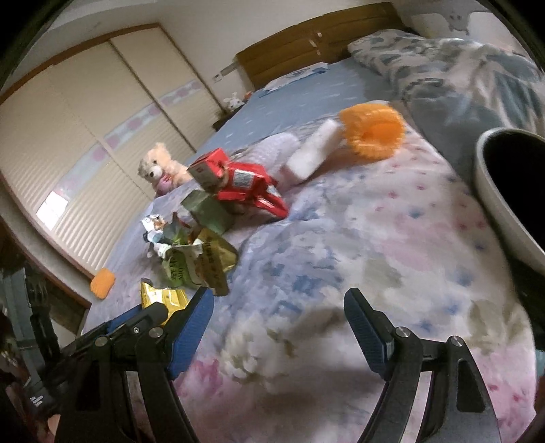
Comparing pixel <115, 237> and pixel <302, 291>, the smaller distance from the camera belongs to pixel <302, 291>.
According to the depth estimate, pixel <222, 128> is 127 cm from the camera.
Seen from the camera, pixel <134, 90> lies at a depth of 124 cm.
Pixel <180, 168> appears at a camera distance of 62 cm.
